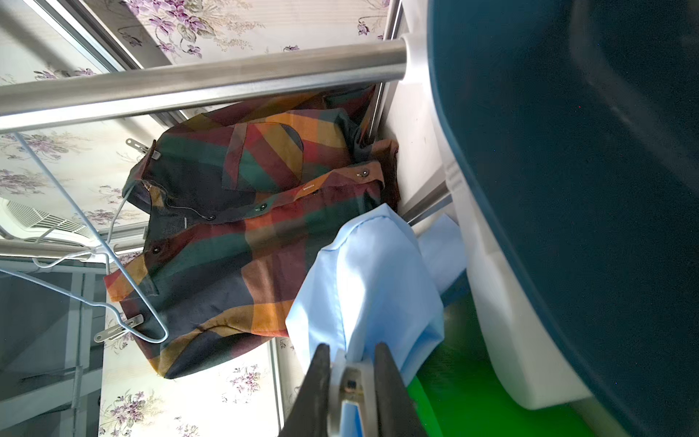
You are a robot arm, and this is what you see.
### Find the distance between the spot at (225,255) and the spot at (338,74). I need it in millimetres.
328mm

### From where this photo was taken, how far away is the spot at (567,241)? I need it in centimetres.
7.5cm

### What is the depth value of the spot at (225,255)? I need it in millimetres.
382mm

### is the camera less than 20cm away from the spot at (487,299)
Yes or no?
Yes

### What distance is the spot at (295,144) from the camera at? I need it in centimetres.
41.5cm

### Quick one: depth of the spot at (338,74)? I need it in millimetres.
151mm

